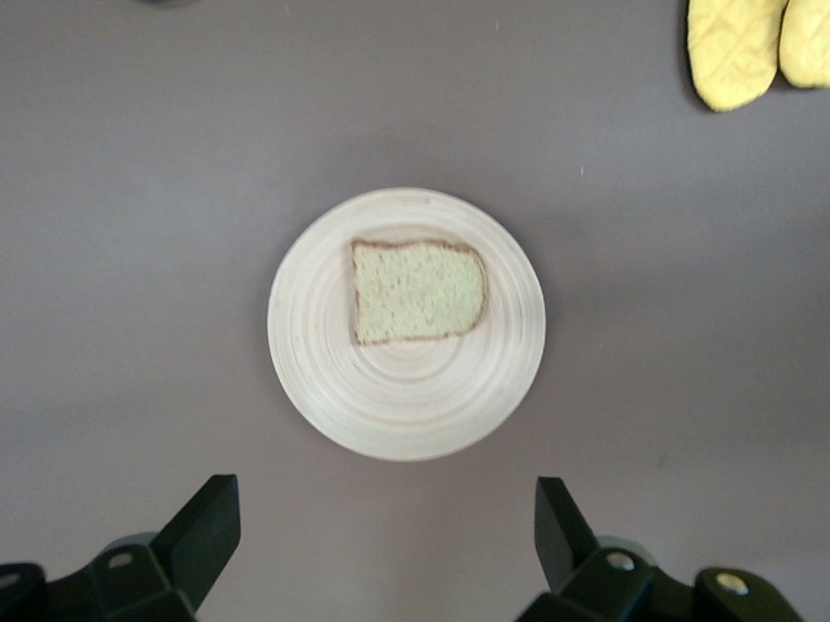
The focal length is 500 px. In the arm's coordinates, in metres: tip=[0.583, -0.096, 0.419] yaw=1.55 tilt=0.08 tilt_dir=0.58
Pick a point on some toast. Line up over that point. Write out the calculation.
Toast: at (418, 290)
Going straight down, the gripper lands at: (393, 316)
Offset right in the image ≈ 0.027 m
Offset up in the image ≈ 0.029 m
Image right, in the arm's axes = (cos(yaw), sin(yaw)) = (cos(1.55), sin(1.55)) = (0.021, 1.000)
Image up, in the arm's axes = (-sin(yaw), cos(yaw)) = (-1.000, 0.021)
Move = offset right × image right + offset up × image up = 0.027 × (0.021, 1.000) + 0.029 × (-1.000, 0.021) = (-0.028, 0.028) m
Goal = tip + move = (0.583, -0.096) + (-0.028, 0.028) = (0.555, -0.068) m
Distance to move = √((-0.028)² + 0.028²) = 0.040 m
Lined up before moving (within 0.02 m)? 0.040 ≥ 0.02, so no
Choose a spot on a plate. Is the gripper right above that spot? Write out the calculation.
Plate: at (409, 402)
Going straight down, the gripper lands at: (393, 316)
Offset right in the image ≈ 0.015 m
Offset up in the image ≈ -0.107 m
Image right, in the arm's axes = (cos(yaw), sin(yaw)) = (cos(1.55), sin(1.55)) = (0.021, 1.000)
Image up, in the arm's axes = (-sin(yaw), cos(yaw)) = (-1.000, 0.021)
Move = offset right × image right + offset up × image up = 0.015 × (0.021, 1.000) + (-0.107) × (-1.000, 0.021) = (0.107, 0.013) m
Goal = tip + move = (0.583, -0.096) + (0.107, 0.013) = (0.690, -0.083) m
Distance to move = √(0.107² + 0.013²) = 0.108 m
Lined up (within 0.02 m)? 0.108 ≥ 0.02, so no
